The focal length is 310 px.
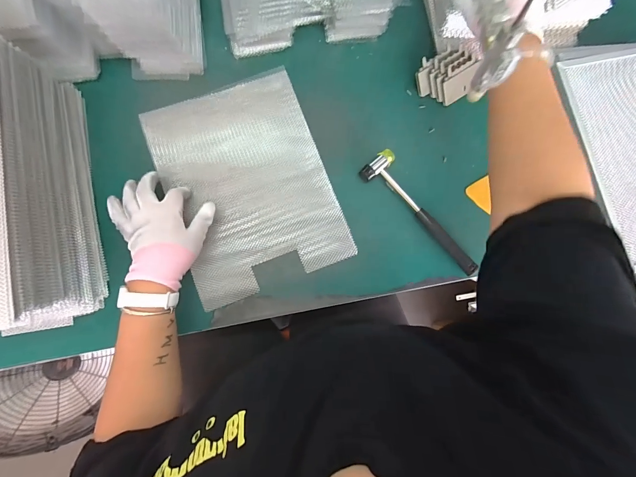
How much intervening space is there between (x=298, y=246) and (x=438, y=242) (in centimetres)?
22.1

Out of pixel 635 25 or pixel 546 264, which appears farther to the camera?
pixel 635 25

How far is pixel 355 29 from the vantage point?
507 millimetres

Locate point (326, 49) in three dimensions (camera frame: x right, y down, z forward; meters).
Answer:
(0.014, -0.328, 0.528)

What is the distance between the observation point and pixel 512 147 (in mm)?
349

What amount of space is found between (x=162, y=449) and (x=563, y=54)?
2.504 ft

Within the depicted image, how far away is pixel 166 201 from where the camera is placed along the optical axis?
42.4 centimetres

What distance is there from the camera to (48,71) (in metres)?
0.428

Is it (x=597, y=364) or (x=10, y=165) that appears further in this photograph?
(x=10, y=165)

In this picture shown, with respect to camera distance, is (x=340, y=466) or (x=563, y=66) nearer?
(x=340, y=466)

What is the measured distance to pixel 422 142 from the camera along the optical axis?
1.732 ft

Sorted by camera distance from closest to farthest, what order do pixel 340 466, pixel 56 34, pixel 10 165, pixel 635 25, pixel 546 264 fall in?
pixel 340 466 → pixel 546 264 → pixel 10 165 → pixel 56 34 → pixel 635 25

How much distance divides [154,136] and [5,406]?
81.3cm

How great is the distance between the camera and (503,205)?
0.352 metres

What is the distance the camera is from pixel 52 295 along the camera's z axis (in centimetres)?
36.7

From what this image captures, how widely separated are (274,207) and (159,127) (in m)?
0.222

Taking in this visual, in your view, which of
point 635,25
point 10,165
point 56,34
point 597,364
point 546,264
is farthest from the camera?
point 635,25

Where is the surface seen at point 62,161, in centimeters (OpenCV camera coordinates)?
(-35.7, -10.8, 42.6)

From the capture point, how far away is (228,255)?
472 mm

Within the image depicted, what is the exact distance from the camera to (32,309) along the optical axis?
0.341 meters

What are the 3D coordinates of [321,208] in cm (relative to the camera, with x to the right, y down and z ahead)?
(0.6, -4.7, 48.6)

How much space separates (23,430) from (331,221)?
963mm

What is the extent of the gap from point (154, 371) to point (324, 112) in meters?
0.473
